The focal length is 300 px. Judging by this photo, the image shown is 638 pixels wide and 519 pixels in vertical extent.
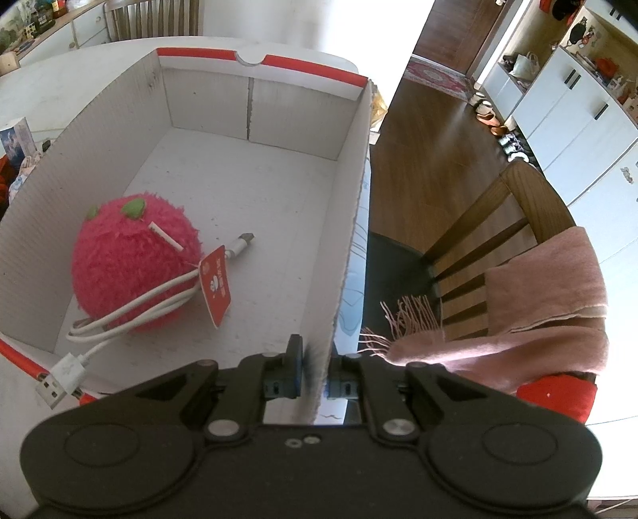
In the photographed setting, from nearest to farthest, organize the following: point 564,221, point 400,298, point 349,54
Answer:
1. point 564,221
2. point 400,298
3. point 349,54

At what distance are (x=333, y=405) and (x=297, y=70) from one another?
0.274 metres

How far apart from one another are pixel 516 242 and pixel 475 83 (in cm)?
192.9

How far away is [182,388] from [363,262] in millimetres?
218

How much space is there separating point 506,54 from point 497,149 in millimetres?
1121

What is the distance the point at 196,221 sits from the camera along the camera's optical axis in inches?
9.82

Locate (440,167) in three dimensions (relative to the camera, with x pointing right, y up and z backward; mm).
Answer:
(708, 606, -1514)

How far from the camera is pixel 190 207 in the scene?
0.835ft

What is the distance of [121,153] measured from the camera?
21.9 cm

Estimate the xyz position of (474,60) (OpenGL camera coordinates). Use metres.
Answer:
(1.556, 2.084, -2.039)

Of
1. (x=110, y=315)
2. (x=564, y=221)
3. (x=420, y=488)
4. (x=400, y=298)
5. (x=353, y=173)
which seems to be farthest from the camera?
(x=400, y=298)

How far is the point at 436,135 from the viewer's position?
5.434 ft

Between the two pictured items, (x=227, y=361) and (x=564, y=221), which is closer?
(x=227, y=361)

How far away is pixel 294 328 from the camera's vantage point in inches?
8.96

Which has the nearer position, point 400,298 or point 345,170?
point 345,170

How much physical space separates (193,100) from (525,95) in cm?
250.6

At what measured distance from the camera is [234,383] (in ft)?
0.247

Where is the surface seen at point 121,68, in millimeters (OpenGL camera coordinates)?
(-341, 360, -342)

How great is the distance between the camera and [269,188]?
0.277 metres

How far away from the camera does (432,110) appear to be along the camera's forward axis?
1802mm

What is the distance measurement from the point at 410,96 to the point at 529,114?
3.148 ft

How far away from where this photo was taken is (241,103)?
253 millimetres

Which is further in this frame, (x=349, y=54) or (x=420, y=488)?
(x=349, y=54)
